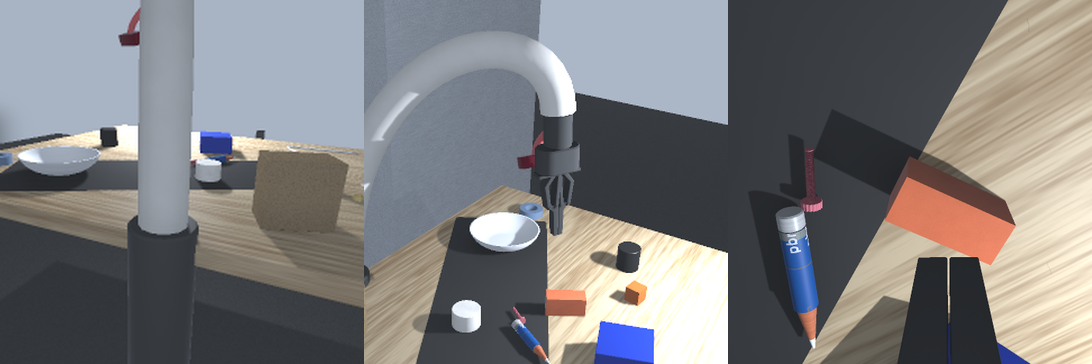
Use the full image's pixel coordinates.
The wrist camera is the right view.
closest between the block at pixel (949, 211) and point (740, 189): block at pixel (949, 211)
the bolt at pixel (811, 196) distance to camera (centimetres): 27.7
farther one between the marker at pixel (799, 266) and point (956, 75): marker at pixel (799, 266)
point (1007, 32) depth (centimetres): 24.0
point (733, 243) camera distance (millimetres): 305
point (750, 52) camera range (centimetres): 25.2
